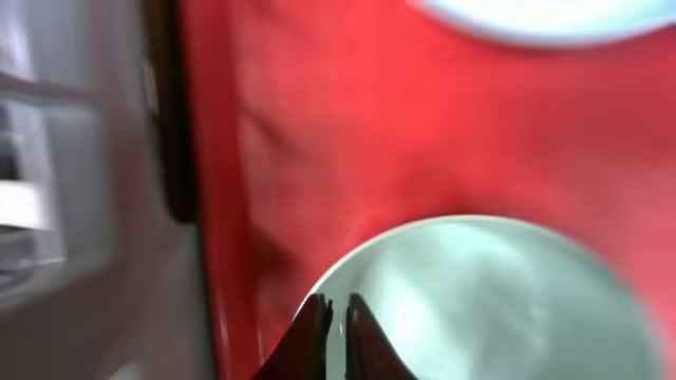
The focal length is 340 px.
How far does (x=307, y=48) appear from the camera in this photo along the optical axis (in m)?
0.14

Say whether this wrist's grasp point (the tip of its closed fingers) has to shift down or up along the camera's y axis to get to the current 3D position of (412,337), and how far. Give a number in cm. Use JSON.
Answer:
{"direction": "down", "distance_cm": 2.9}

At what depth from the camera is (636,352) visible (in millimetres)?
139

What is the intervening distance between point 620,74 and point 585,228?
6.1 centimetres

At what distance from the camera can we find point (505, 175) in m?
0.14

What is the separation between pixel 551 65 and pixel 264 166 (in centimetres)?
12.1

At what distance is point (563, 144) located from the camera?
13.5cm

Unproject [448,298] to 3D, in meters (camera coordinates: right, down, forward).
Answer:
(0.046, 0.046, 0.145)

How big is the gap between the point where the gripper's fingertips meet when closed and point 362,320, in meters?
0.02

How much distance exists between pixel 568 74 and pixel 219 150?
14.3 centimetres

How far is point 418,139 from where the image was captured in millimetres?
139

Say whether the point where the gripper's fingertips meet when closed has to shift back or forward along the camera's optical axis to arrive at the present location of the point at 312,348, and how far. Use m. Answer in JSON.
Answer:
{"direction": "back", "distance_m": 0.030}

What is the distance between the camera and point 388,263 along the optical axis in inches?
5.71

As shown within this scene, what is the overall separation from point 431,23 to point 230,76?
83mm

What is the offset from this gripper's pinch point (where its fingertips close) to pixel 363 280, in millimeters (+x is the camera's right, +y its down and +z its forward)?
(11, 5, 51)

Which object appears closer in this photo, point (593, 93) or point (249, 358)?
point (593, 93)

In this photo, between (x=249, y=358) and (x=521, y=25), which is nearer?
(x=521, y=25)

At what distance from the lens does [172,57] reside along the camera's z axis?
13.7cm

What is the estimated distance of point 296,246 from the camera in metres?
0.15

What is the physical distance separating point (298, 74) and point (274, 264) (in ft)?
0.27

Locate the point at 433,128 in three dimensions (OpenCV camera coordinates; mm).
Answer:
(38, -25, 138)

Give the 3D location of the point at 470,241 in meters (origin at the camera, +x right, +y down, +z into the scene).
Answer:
(0.054, 0.021, 0.141)

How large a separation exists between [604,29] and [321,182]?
0.381 feet

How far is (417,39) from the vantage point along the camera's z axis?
13.4cm
